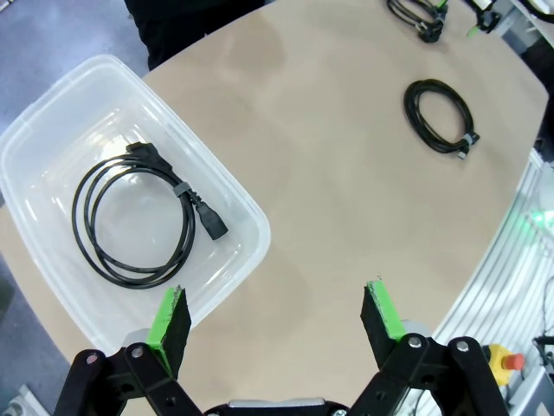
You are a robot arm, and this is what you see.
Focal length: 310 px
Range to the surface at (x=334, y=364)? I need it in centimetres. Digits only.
37.8
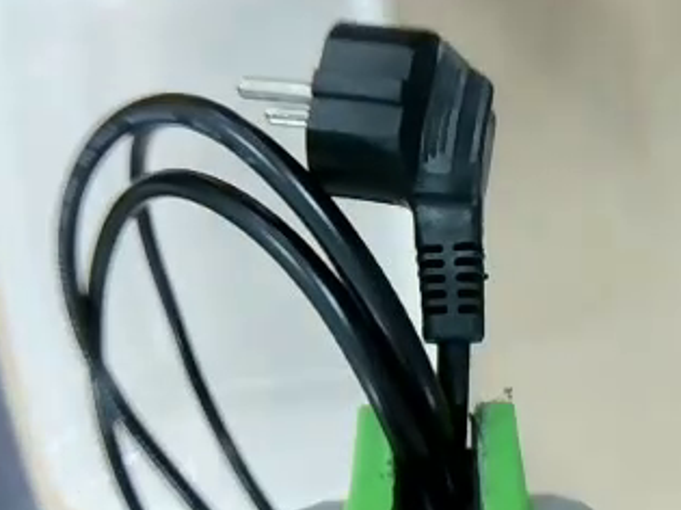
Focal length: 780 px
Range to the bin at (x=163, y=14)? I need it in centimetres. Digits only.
45.5
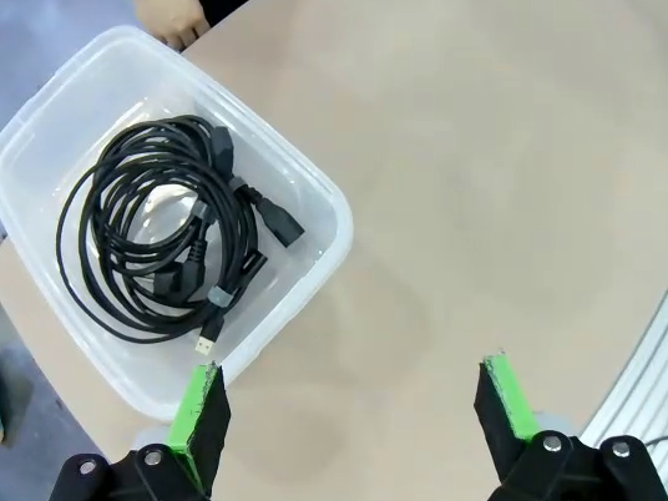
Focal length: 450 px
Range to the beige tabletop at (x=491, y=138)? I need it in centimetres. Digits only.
44.3
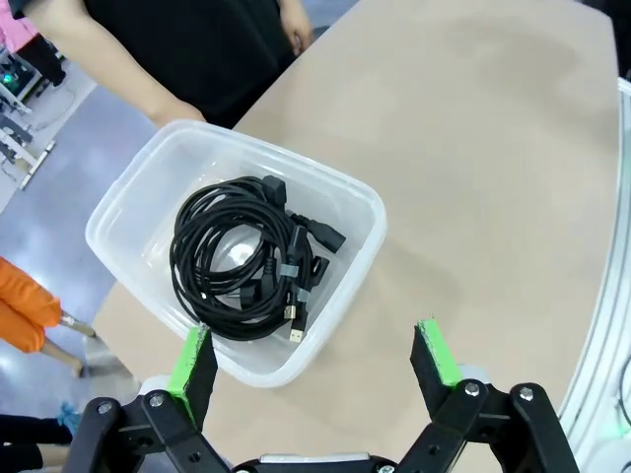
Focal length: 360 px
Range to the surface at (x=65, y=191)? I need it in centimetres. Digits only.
203.3
